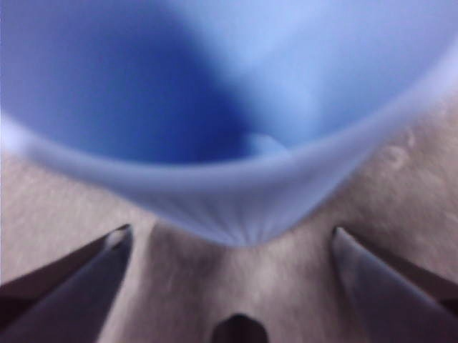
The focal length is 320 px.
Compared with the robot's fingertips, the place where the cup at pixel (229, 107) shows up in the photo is higher.
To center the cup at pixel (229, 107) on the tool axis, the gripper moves 0.002 m left and 0.049 m up.
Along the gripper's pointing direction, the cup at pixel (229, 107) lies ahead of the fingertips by 0.017 m.
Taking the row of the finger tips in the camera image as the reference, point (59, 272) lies below it.
